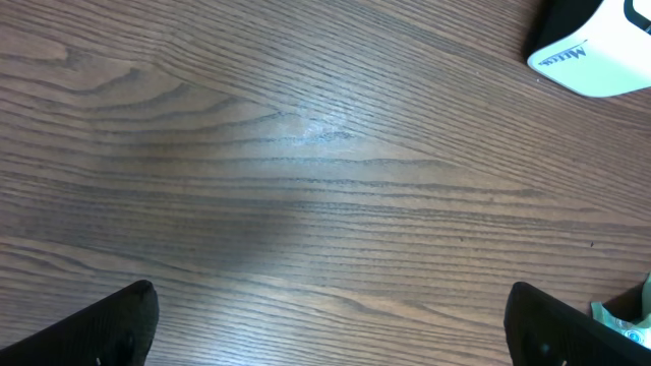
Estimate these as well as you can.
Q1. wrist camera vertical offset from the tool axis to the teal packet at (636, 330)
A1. Looks like 19.3 centimeters down.

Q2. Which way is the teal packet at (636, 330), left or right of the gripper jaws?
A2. Looks like right.

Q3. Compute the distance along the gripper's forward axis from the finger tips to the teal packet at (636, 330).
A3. About 15.1 centimeters, forward only.

